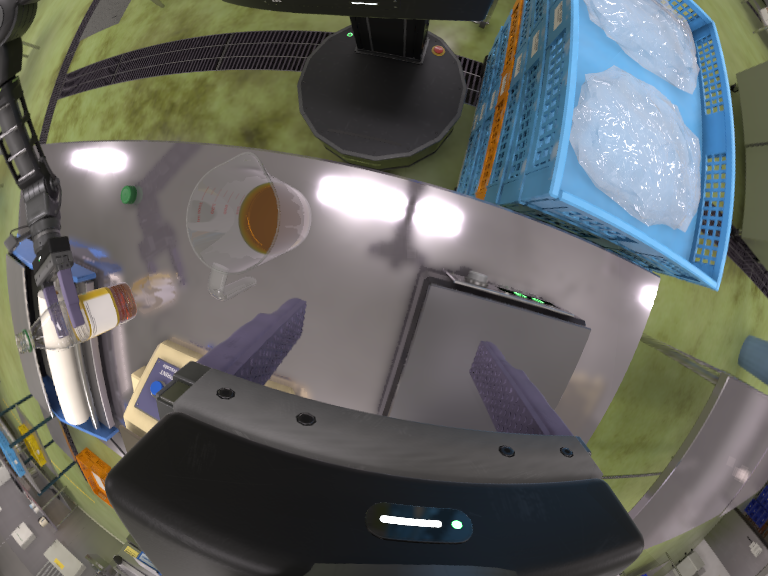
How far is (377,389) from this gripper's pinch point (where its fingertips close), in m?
0.31

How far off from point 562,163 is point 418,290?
0.815 ft

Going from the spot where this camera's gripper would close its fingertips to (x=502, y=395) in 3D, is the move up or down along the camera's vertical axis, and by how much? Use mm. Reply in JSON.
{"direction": "down", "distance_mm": 20}

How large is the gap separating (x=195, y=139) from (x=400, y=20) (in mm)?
1109

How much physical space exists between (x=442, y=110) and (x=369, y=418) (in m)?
1.02

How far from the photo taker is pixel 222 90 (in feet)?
3.55

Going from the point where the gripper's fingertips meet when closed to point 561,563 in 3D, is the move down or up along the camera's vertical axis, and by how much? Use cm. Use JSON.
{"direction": "down", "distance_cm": 1.7}

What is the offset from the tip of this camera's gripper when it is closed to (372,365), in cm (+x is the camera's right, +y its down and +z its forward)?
(-2.2, 9.0, 27.5)

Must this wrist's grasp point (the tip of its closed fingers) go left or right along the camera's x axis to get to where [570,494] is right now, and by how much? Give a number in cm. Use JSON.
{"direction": "right", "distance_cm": 3.8}

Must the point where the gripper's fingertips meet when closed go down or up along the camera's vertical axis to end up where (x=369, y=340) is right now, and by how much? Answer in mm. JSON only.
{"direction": "down", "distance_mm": 48}

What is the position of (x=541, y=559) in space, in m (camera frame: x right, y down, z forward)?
(0.027, 0.047, 0.032)

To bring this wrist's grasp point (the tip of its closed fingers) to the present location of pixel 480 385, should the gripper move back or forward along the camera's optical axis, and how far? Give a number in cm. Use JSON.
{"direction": "back", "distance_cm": 2.1}

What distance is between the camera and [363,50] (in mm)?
806

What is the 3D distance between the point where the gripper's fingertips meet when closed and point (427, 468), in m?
0.13

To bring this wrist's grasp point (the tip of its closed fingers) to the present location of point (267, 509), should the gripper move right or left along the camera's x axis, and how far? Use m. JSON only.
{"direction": "left", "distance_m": 0.023}

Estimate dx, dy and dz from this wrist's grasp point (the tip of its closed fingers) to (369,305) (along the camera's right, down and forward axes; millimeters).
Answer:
(-26, -6, 255)

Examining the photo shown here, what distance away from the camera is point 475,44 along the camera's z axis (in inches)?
39.25

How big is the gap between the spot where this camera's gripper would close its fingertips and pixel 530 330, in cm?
25.3

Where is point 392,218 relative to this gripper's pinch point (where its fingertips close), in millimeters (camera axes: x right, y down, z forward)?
(7, -129, 227)

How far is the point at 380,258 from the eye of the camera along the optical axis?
42.3 cm
